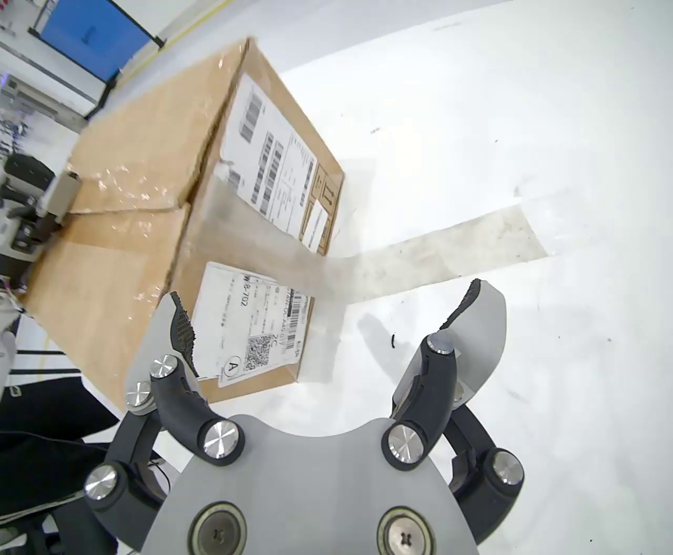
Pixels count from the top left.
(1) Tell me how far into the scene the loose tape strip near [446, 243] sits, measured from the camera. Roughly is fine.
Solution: ~22 cm
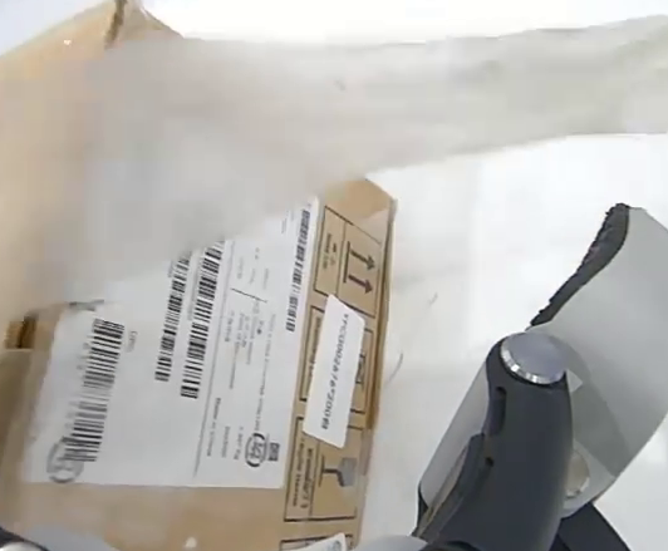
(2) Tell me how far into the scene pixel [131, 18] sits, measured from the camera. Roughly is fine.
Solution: ~15 cm
